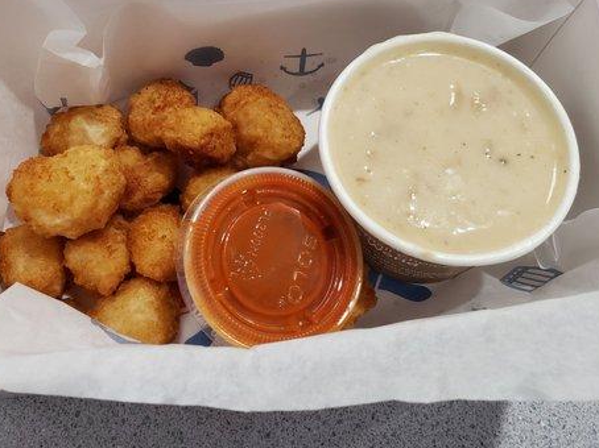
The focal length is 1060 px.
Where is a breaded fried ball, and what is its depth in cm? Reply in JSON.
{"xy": [67, 191], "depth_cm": 38.4}
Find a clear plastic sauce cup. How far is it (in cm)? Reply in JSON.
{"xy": [269, 258], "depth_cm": 39.6}
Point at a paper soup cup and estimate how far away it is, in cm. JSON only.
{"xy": [412, 252], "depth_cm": 35.9}
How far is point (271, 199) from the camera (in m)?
0.407
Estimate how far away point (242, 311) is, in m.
0.392
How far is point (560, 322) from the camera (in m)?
0.335
